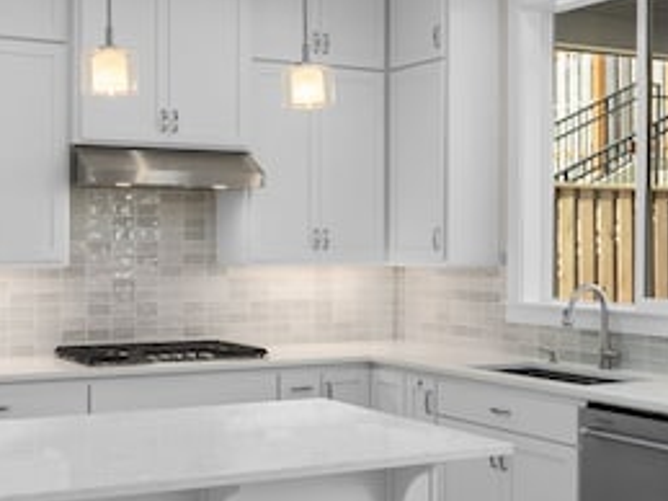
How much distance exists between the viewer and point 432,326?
5.92 m

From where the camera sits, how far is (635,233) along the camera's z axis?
4.93 metres

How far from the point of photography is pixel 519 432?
454cm

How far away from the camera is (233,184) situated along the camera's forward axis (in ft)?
16.9

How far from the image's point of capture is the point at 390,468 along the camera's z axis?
9.97ft

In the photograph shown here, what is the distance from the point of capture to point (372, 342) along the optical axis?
6.05 meters

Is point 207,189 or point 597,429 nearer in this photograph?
point 597,429

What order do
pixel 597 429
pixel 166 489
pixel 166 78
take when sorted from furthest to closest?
pixel 166 78 → pixel 597 429 → pixel 166 489

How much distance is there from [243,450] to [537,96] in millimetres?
3048

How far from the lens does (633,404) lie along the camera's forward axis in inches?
158

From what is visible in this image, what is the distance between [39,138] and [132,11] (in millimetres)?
710

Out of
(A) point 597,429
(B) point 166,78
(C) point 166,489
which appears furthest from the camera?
(B) point 166,78

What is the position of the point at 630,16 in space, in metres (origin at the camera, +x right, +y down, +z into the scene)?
(1.27, -1.01, 5.05)

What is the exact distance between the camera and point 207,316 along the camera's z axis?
5.59m

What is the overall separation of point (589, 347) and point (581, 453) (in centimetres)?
86

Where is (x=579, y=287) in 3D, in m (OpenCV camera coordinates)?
(1.03, 0.16, 4.91)

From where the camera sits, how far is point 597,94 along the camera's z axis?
5202 millimetres

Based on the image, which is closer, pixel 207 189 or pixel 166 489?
pixel 166 489

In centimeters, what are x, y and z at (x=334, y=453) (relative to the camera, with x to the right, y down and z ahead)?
(0, 51, 285)

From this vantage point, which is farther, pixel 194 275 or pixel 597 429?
pixel 194 275

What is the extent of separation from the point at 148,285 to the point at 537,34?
218 centimetres

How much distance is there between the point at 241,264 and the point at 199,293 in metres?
0.31

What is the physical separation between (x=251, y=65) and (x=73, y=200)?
1057 mm
